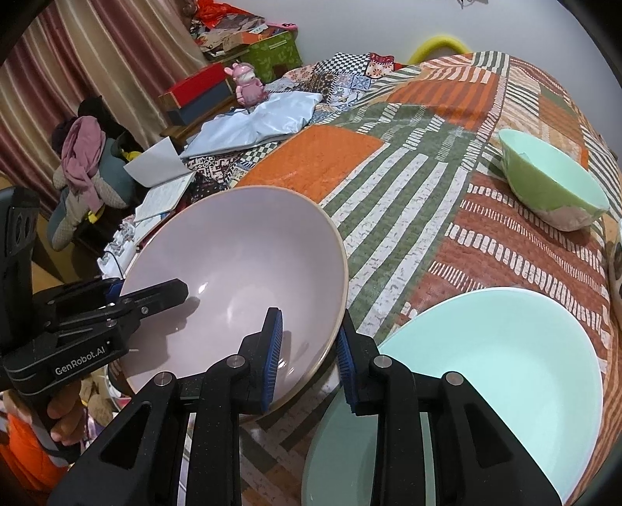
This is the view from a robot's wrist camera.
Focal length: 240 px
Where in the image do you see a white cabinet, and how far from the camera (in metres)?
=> I can't tell, because I don't see any white cabinet.
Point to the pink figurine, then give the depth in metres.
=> (246, 84), 0.744m
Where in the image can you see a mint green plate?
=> (486, 382)
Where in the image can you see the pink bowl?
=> (240, 273)
